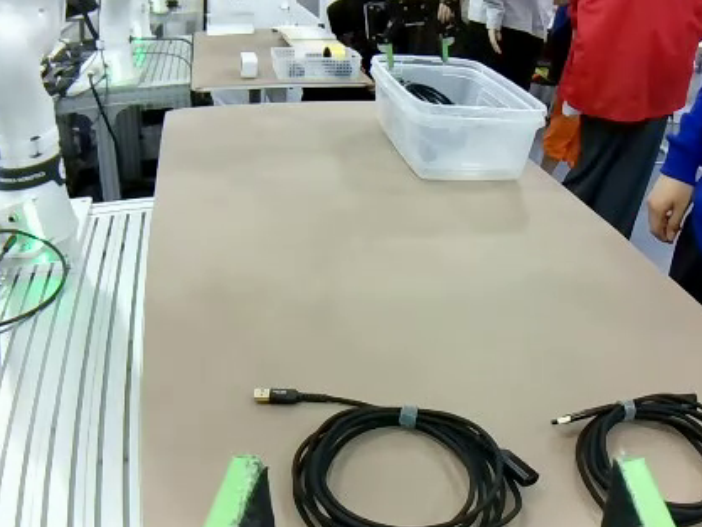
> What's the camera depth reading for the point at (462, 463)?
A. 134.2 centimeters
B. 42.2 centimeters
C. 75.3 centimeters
B.
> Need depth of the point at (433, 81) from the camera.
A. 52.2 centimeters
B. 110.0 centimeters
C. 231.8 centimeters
B.
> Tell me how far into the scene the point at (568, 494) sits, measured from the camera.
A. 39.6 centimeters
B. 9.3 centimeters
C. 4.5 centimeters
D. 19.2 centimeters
A.
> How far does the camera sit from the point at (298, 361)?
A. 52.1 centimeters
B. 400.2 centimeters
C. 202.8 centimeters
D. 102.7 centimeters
A.
